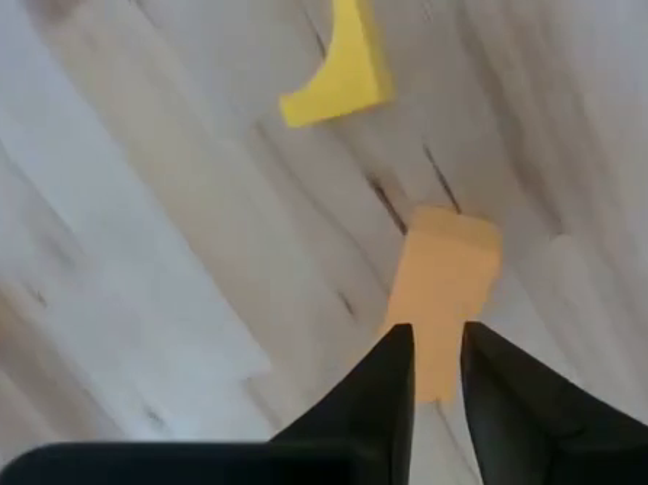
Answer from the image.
Would the orange bar block near (452, 251) mostly fit inside a crop of the image's left half?
A: no
B: yes
A
Should a rope on the orange bar block near (452, 251) be pulled leftwards to centre it in the frame?
A: yes
B: no
A
